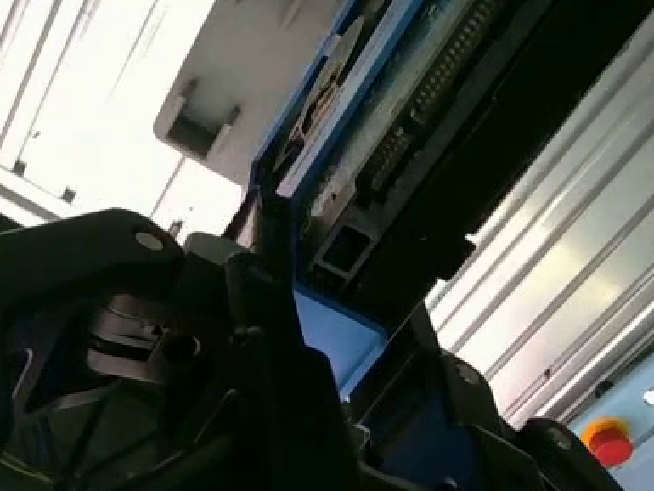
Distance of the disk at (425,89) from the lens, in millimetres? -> Approx. 122 millimeters
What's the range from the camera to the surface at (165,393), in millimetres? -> Approx. 111 millimeters
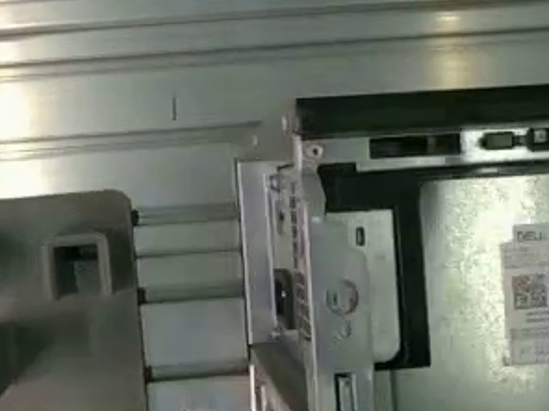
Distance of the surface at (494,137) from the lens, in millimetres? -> Approx. 221 millimeters
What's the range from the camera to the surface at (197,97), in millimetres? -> Approx. 374 millimeters
